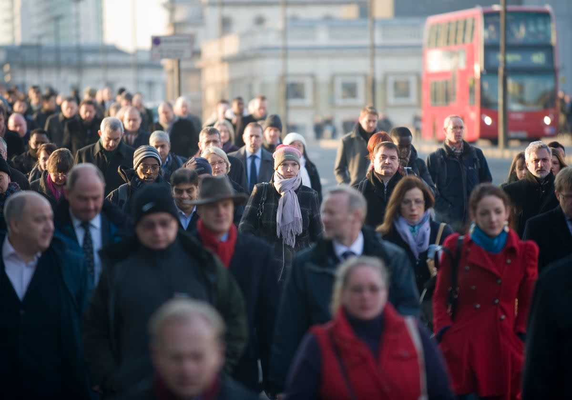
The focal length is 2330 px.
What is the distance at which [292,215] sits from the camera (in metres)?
17.7

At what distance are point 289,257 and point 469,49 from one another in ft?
190

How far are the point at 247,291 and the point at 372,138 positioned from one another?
994 cm

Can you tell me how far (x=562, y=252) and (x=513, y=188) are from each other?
5.00 m

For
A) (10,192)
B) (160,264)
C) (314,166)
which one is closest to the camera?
(160,264)

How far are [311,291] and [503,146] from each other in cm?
5929

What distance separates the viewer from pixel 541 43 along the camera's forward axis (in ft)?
243

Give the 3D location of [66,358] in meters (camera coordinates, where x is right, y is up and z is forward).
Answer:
(-1.13, -0.82, 12.02)

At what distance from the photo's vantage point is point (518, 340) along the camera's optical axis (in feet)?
42.4

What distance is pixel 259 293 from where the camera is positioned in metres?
12.8

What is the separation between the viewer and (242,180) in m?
25.8

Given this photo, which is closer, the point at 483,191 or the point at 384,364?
the point at 384,364

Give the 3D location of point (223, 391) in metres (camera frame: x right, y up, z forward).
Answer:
(-0.23, -0.70, 8.51)

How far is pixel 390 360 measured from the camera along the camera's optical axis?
9.39 metres

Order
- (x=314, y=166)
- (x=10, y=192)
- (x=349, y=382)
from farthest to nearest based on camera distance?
(x=314, y=166) → (x=10, y=192) → (x=349, y=382)

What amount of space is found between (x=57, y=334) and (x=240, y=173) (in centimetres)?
1373

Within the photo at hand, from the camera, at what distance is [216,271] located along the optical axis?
450 inches

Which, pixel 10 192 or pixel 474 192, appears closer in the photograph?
pixel 474 192

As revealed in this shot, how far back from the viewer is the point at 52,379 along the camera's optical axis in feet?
39.0

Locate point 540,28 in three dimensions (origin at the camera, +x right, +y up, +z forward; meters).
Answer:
(7.98, 5.39, 73.00)

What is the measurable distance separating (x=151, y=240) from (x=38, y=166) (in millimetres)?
13044

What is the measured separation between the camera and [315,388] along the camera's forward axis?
9.38 meters

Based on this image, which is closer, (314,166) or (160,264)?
(160,264)
